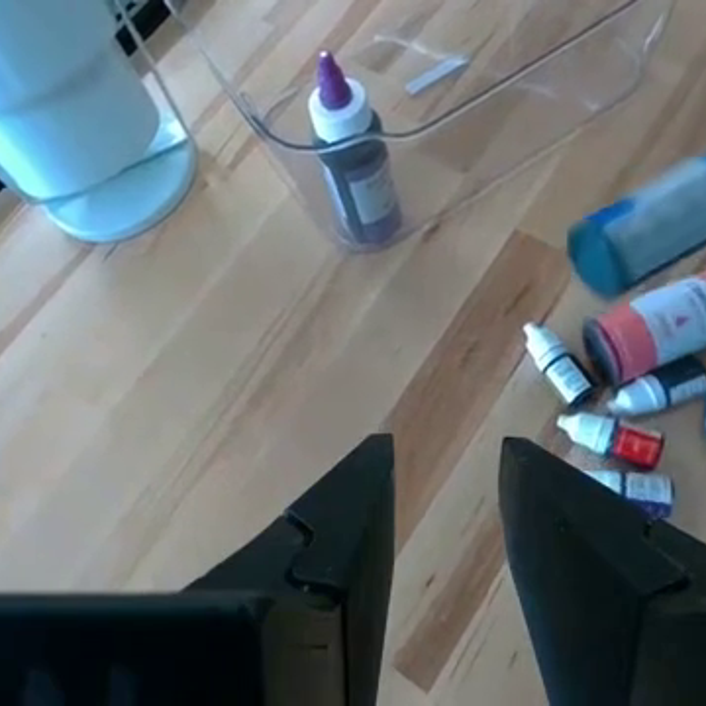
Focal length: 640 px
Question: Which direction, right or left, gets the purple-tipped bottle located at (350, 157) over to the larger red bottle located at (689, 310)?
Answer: right

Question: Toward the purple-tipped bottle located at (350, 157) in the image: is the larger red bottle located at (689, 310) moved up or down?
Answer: up

